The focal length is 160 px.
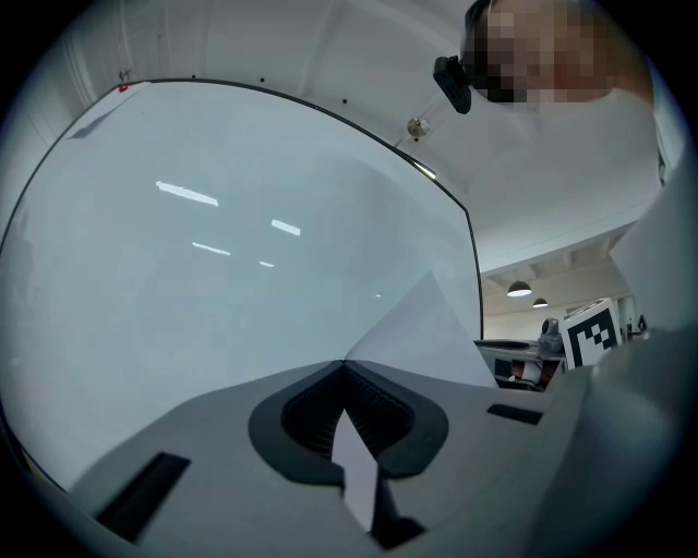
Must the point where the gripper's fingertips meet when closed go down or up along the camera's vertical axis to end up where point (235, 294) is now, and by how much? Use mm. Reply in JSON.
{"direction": "up", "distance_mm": 36}

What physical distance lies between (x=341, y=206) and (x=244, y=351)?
224 mm

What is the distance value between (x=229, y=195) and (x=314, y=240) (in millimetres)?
121

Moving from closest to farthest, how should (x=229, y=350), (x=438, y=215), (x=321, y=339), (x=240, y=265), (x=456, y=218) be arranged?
(x=229, y=350) < (x=240, y=265) < (x=321, y=339) < (x=438, y=215) < (x=456, y=218)

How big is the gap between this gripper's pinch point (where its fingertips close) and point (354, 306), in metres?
0.103

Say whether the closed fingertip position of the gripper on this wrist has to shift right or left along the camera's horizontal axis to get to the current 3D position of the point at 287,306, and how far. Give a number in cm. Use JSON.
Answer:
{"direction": "left", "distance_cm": 7.5}

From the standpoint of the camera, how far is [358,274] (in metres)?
0.223

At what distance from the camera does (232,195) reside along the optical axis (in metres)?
0.164

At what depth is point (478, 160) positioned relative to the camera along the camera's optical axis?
1659 millimetres

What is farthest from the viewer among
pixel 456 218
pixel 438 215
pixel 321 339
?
pixel 456 218

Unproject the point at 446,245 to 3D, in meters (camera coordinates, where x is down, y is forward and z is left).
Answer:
(-0.077, 0.358, -0.236)

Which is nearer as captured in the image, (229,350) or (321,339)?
(229,350)

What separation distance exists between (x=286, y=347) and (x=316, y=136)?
34.0 centimetres

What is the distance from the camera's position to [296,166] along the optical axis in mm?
211

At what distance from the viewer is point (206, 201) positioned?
0.148 m

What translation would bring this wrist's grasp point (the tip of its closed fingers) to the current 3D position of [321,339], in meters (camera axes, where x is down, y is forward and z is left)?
(0.018, 0.073, 0.039)

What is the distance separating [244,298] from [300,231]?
4.01 inches

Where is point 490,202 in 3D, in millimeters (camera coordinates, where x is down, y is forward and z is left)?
(-1148, 1903, -2147)

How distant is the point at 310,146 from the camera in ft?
0.756

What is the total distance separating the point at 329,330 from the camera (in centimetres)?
19.0

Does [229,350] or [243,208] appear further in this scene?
[243,208]

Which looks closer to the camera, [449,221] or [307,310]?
[307,310]

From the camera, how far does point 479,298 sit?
1.322ft

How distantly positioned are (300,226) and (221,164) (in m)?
0.143

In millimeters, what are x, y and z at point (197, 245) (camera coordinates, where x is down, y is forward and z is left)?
(-35, 139, 161)

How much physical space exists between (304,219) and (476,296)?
474 millimetres

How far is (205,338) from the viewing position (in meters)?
0.128
